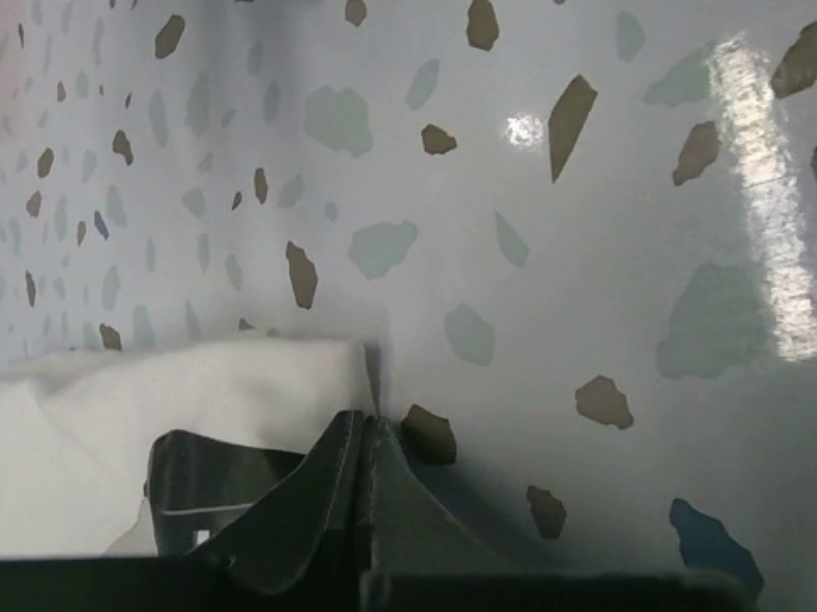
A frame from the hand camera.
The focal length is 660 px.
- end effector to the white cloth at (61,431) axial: 4 centimeters
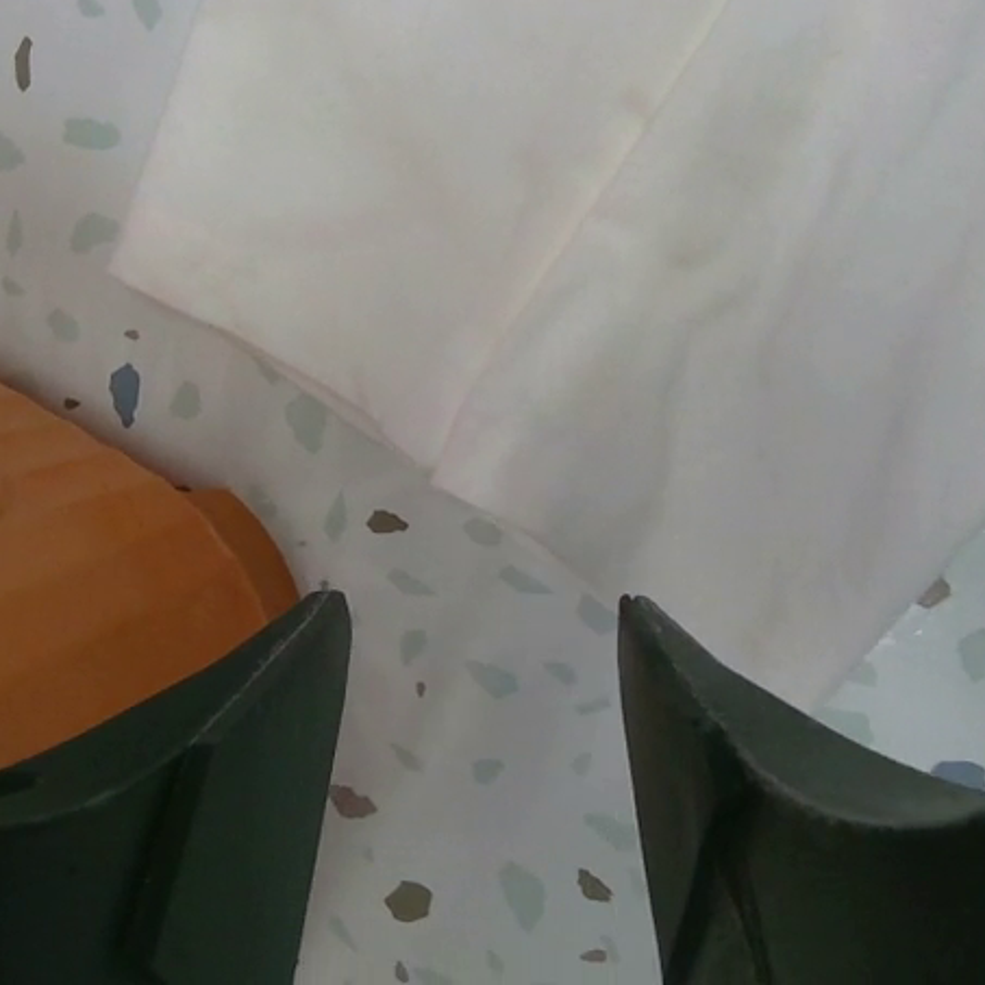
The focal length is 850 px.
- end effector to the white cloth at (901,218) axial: 8 centimeters
